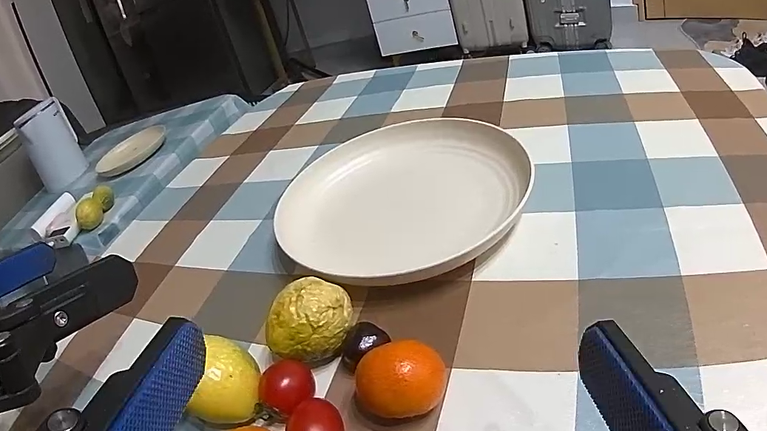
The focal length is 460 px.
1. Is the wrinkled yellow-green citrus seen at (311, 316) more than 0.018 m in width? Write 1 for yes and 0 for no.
1
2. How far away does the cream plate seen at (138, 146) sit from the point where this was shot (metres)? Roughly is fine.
0.96 m.
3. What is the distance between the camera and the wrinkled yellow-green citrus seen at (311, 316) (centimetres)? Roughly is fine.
23 cm.
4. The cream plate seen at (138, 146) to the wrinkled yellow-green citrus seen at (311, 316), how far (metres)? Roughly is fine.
0.93 m.
